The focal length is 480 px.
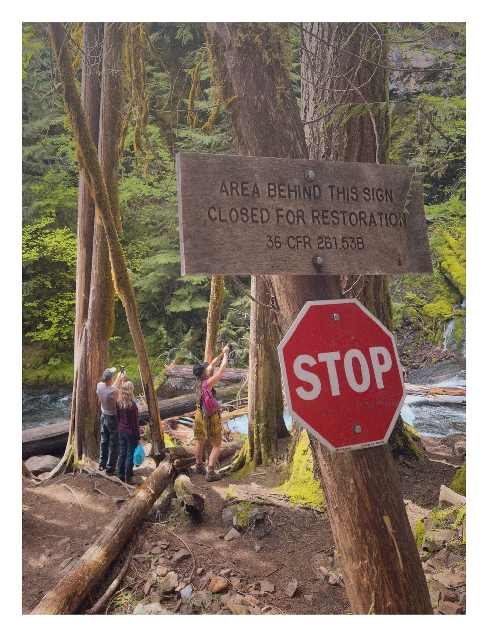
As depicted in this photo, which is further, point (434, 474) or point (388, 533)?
point (434, 474)

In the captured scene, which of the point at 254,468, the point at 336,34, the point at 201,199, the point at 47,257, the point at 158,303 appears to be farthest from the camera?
the point at 158,303

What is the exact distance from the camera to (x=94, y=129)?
568 cm

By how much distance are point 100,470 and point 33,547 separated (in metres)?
1.33

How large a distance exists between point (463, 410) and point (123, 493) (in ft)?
13.0

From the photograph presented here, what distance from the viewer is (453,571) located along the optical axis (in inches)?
114

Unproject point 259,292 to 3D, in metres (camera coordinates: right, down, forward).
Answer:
(0.15, -0.25, 4.54)

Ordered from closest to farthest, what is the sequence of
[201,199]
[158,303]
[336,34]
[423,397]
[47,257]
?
[201,199]
[336,34]
[423,397]
[47,257]
[158,303]

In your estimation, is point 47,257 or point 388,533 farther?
point 47,257

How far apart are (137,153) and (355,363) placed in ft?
22.8

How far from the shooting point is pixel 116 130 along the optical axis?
5578mm

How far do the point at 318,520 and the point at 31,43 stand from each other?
551 centimetres

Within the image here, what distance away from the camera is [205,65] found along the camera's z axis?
8648mm

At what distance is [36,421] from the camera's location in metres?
6.21

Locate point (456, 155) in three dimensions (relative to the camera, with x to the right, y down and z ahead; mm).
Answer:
(2938, -2252, 6629)

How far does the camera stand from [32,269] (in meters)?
6.96

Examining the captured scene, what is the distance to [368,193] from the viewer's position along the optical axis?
1.57 meters

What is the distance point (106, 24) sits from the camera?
5.41 meters

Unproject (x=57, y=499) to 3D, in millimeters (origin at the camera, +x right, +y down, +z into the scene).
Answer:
(-1801, 1752, 4641)

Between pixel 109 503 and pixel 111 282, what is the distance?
8.07 ft

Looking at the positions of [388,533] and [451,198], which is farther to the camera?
[451,198]

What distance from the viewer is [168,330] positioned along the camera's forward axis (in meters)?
8.55

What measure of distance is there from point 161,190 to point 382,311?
533 cm
